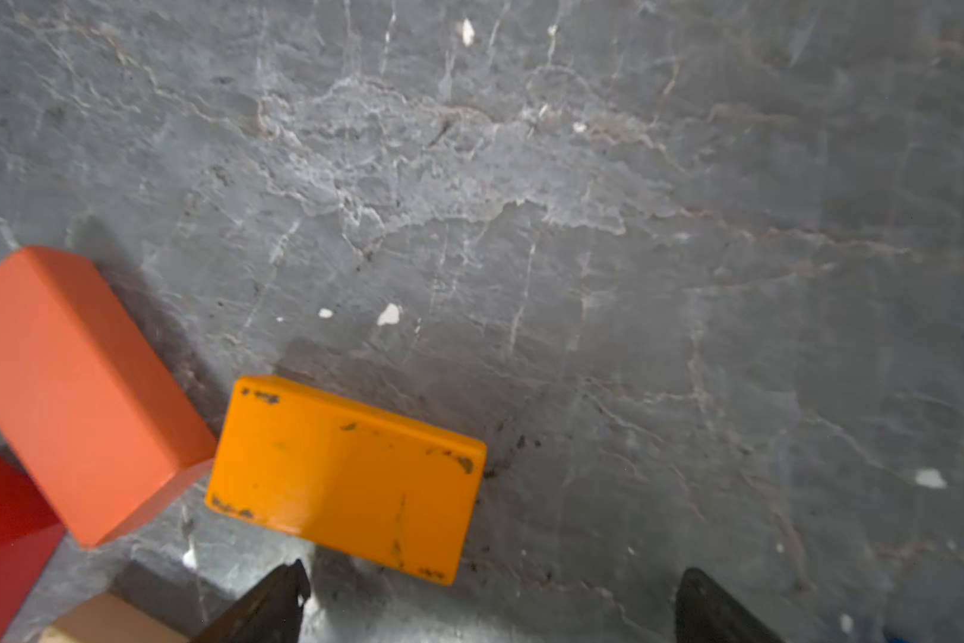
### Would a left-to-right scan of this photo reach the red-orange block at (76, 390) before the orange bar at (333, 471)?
yes

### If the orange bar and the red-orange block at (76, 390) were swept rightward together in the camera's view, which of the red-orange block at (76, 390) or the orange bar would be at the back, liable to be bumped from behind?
the red-orange block

